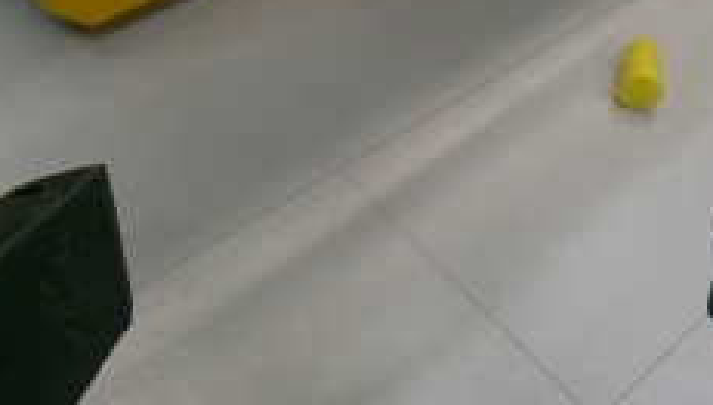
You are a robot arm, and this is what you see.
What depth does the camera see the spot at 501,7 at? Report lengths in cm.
About 23.3 cm.
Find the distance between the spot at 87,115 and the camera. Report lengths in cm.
About 19.6 cm.
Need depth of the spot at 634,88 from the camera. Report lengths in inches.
About 7.9 in.
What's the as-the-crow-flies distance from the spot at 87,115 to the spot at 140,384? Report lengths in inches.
About 3.4 in.
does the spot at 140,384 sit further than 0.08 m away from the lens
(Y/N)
Y.
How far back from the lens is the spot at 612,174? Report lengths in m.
About 0.188 m.
